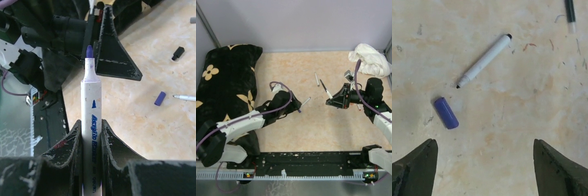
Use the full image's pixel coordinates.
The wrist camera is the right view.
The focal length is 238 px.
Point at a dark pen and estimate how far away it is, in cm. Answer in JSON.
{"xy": [568, 4], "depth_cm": 30.7}
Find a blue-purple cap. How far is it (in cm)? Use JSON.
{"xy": [445, 112], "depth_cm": 22.5}
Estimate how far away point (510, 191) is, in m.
0.288
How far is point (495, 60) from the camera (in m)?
0.257
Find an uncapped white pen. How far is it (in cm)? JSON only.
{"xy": [485, 60], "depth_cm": 24.2}
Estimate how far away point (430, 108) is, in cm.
22.2
